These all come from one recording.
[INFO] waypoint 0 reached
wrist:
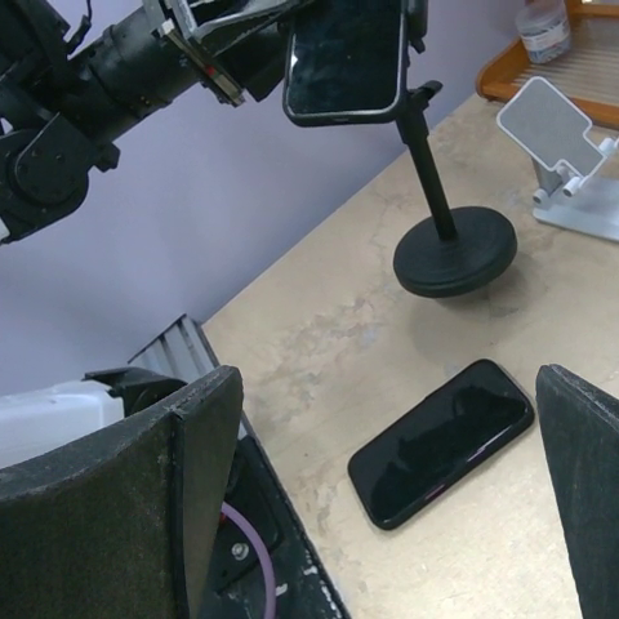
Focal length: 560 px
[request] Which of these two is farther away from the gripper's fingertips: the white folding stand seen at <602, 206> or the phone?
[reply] the white folding stand
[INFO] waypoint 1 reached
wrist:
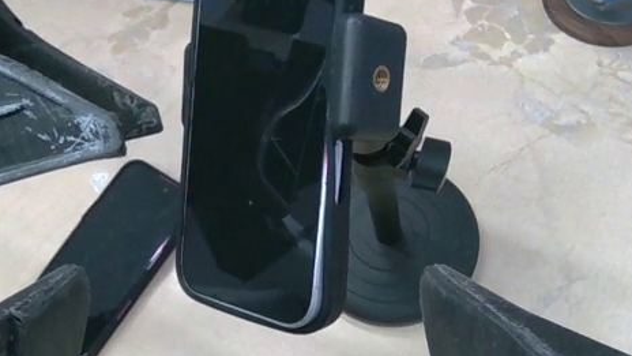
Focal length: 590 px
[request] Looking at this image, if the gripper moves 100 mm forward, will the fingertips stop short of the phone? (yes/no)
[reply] yes
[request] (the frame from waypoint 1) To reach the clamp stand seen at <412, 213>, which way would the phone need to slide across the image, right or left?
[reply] right
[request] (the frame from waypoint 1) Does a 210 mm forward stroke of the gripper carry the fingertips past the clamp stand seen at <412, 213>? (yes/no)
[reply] yes
